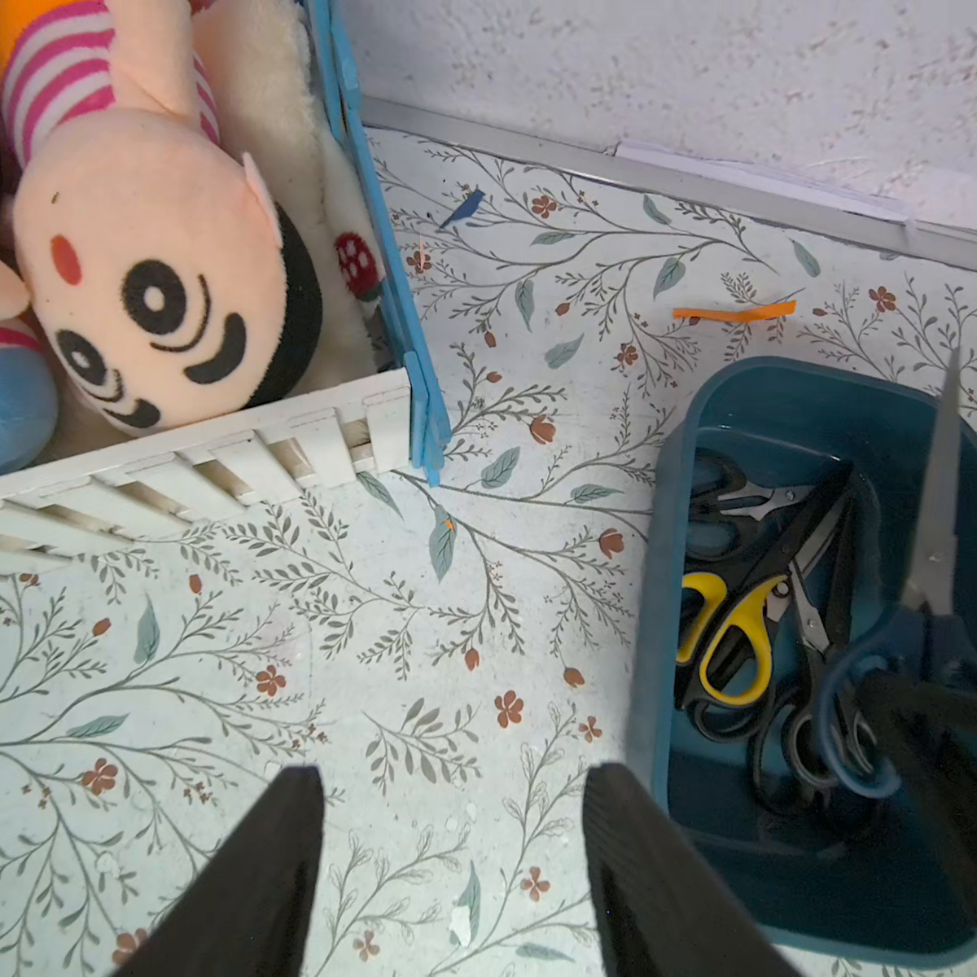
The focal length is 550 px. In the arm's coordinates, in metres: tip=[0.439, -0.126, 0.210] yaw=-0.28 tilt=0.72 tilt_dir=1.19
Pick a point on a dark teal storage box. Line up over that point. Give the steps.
Dark teal storage box: at (849, 900)
Going straight down, the gripper lands at: (441, 684)
Offset right in the image ~ 0.194 m
Offset up in the image ~ -0.093 m
Image right, in the arm's axes = (cos(yaw), sin(yaw)) = (cos(-0.28), sin(-0.28)) = (0.961, -0.276)
Image up, in the arm's axes = (-sin(yaw), cos(yaw)) = (0.276, 0.961)
Move = offset right * image right + offset up * image up = 0.194 * (0.961, -0.276) + (-0.093) * (0.276, 0.961) = (0.161, -0.143) m
New position = tip + move = (0.439, -0.126) + (0.161, -0.143) = (0.600, -0.269) m
Length of the move = sqrt(0.161**2 + (-0.143)**2) = 0.215 m
Lined up before moving (within 0.02 m)? 0.215 >= 0.02, so no
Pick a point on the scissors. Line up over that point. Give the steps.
Scissors: at (741, 588)
Going straight down, the gripper lands at: (441, 684)
Offset right in the image ~ 0.168 m
Offset up in the image ~ 0.046 m
Image right, in the arm's axes = (cos(yaw), sin(yaw)) = (cos(-0.28), sin(-0.28)) = (0.961, -0.276)
Image up, in the arm's axes = (-sin(yaw), cos(yaw)) = (0.276, 0.961)
Move = offset right * image right + offset up * image up = 0.168 * (0.961, -0.276) + 0.046 * (0.276, 0.961) = (0.174, -0.002) m
New position = tip + move = (0.439, -0.126) + (0.174, -0.002) = (0.613, -0.128) m
Length of the move = sqrt(0.174**2 + (-0.002)**2) = 0.174 m
Lined up before moving (within 0.02 m)? 0.174 >= 0.02, so no
